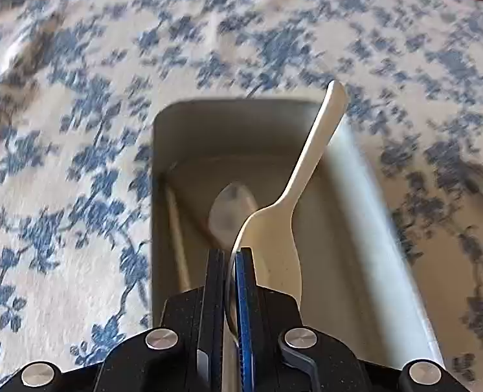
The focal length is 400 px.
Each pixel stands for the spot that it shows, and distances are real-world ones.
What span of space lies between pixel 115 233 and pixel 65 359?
0.281 ft

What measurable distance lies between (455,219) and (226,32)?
0.970 ft

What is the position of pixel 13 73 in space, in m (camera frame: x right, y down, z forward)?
(-0.216, -0.113, 0.319)

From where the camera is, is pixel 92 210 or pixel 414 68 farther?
pixel 414 68

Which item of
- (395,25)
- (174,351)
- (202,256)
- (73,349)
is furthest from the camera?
(395,25)

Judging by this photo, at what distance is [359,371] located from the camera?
0.072 metres

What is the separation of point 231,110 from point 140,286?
12.3 centimetres

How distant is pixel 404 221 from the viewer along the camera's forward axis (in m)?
0.269

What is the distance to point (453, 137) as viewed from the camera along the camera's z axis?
1.101 ft

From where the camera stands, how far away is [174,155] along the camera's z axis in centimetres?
26.6

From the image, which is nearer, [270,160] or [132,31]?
[270,160]

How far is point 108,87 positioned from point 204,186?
139 millimetres

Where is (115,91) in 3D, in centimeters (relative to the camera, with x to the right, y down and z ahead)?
(-10.8, -8.9, 32.2)

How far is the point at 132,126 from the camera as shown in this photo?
0.298 metres

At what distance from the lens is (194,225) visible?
24.8cm

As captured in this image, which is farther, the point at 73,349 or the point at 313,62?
the point at 313,62

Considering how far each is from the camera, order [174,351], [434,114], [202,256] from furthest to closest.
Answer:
[434,114]
[202,256]
[174,351]

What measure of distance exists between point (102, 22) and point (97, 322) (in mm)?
337

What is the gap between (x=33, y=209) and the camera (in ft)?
0.792

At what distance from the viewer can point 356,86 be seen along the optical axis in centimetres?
36.6

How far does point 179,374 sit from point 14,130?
0.924 ft

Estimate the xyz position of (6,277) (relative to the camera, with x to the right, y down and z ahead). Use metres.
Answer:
(-0.141, 0.053, 0.209)

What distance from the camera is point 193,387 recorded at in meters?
0.075
